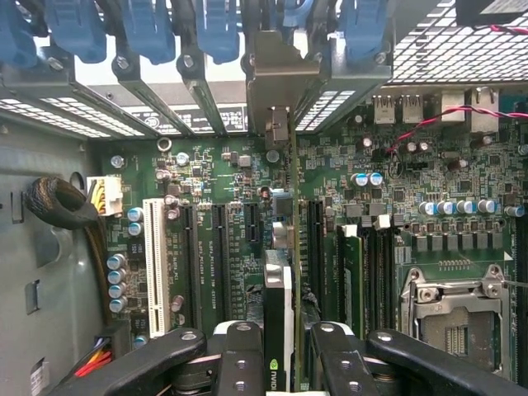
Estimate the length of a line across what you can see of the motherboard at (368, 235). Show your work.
Actual size ≈ 26.7 cm
Opposite edges: (123, 214), (519, 249)
Apparent size = √((519 - 123)² + (249 - 214)²) = 398 px
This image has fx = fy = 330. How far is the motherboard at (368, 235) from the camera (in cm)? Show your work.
Distance = focal length · actual size / apparent size = 330 · 26.7 / 398 = 22.1 cm
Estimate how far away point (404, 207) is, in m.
0.22
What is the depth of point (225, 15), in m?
0.09
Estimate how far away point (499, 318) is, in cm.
21.9
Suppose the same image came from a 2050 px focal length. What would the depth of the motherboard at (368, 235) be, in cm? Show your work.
Distance = focal length · actual size / apparent size = 2050 · 26.7 / 398 = 137.5 cm
